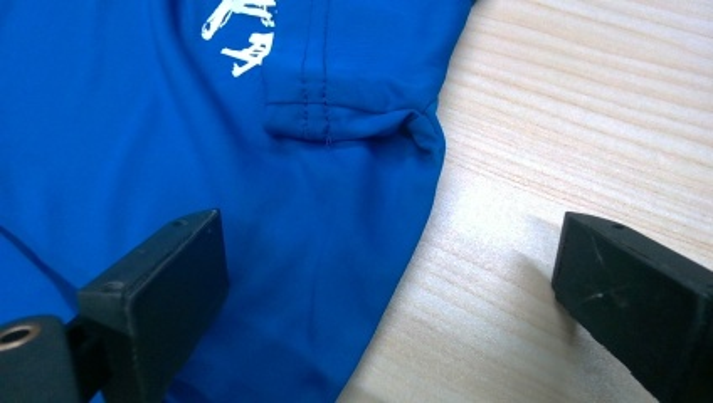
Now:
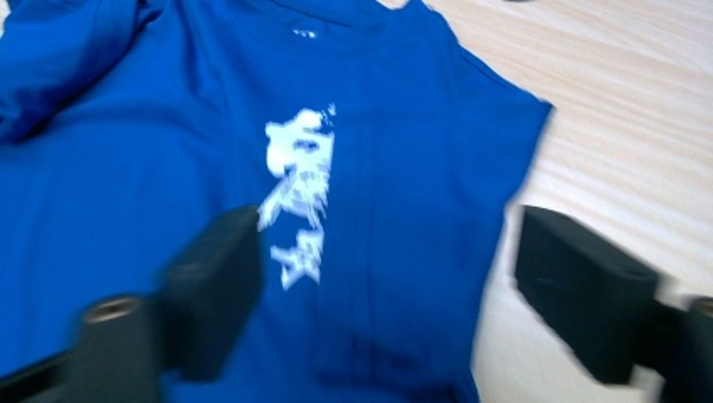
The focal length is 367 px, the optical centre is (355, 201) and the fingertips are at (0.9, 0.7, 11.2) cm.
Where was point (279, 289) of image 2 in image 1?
[230, 77]
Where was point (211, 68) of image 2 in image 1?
out of view
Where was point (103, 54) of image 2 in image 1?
out of view
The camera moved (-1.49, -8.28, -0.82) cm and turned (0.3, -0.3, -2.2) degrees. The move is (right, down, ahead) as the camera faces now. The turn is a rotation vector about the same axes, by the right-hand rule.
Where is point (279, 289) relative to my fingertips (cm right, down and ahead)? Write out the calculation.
Match in image 1: (230, 77)
Lens distortion: small
Corrected for the turn = (230, 77) rotated by (-0.3, 0.3, 2.2) degrees = (237, 75)
Parallax in y = 75 - 289 = -214 px
Pixels from centre = 75 - 201 = -126 px
Depth = (focal length * move down - pixels from centre * move ahead) / parallax = (367 * (-8.28) - (-126) * (-0.82)) / (-214) = (-3038.76 - 103.32) / (-214) = -3142.08 / (-214) = 14.7 cm
Right of the camera = (x - centre x) * depth / focal length = (279 - 355) * 14.7 / 367 = -3.0 cm
Down from the camera = (y - centre y) * depth / focal length = (289 - 201) * 14.7 / 367 = 3.5 cm
Offset = (right, down, depth) - fingertips = (-3.0, 3.5, 14.7) - (0.9, 0.7, 11.2) = (-3.9, 2.8, 3.5) cm
Between the fingers? no
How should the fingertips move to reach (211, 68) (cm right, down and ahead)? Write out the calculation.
Match in image 1: out of view, so can't triangulate
Depth ~ 20.7 cm
Right of the camera = (x - centre x) * depth / focal length = (211 - 355) * 20.7 / 367 = -8.1 cm
Down from the camera = (y - centre y) * depth / focal length = (68 - 201) * 20.7 / 367 = -7.5 cm
Offset = (right, down, depth) - fingertips = (-8.1, -7.5, 20.7) - (0.9, 0.7, 11.2) = (-9.0, -8.2, 9.5) cm
Between the fingers? no
